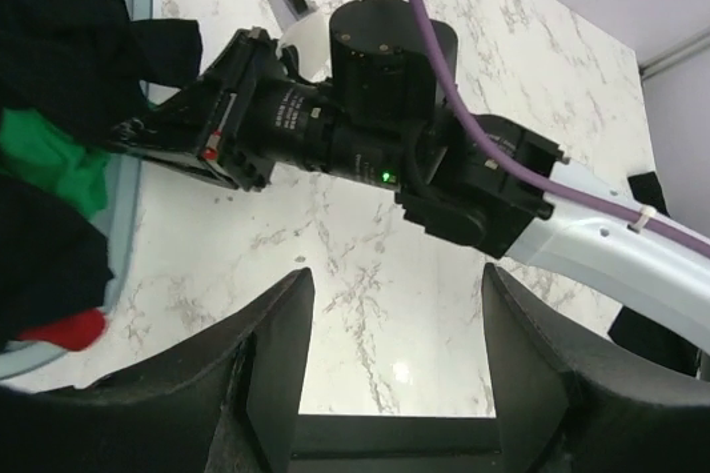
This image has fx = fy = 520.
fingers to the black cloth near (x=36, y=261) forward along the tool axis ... 0.082 m
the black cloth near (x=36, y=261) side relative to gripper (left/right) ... left
